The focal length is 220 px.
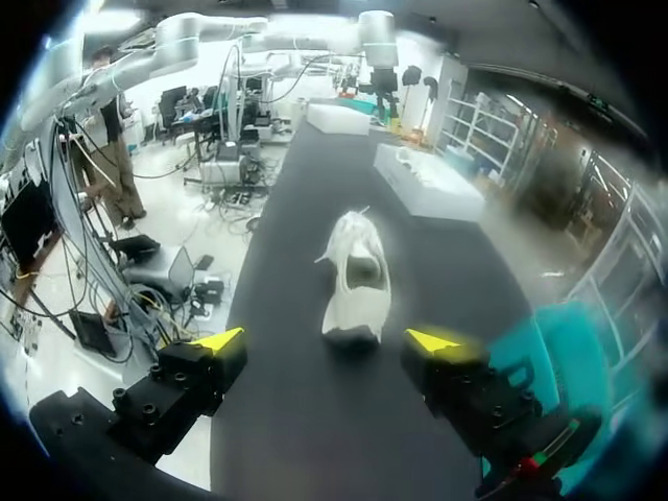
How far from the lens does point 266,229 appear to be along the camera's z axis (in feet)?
1.583

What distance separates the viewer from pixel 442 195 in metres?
0.565

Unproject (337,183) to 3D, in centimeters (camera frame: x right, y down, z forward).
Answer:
(3.4, -22.2, 68.9)

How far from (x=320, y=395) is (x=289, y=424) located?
60 millimetres

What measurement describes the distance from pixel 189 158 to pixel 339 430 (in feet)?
11.047

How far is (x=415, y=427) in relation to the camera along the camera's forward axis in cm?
21.8

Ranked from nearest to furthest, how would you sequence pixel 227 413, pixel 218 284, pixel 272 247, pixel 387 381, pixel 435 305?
pixel 227 413
pixel 387 381
pixel 435 305
pixel 272 247
pixel 218 284

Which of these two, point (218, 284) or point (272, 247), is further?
point (218, 284)

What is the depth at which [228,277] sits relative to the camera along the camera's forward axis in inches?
45.13

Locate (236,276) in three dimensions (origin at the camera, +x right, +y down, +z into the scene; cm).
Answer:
(-51.2, 13.7, 116.9)

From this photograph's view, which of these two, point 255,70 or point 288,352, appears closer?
point 288,352

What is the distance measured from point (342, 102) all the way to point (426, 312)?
6.564 ft

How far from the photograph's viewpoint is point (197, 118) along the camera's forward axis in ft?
5.026

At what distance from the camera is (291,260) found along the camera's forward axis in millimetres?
424

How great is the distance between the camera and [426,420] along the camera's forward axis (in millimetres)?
225

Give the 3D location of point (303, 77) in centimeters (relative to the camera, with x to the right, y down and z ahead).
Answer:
(-43.6, -318.3, 309.4)

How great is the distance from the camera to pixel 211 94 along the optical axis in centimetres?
262.3

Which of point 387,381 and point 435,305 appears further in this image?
point 435,305

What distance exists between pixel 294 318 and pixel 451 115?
17.295 feet

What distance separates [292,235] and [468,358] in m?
0.439

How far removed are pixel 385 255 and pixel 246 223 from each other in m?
1.438

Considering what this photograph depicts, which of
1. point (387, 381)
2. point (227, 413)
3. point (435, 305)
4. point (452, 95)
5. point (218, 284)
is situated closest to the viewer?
point (227, 413)

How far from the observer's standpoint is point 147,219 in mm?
1557
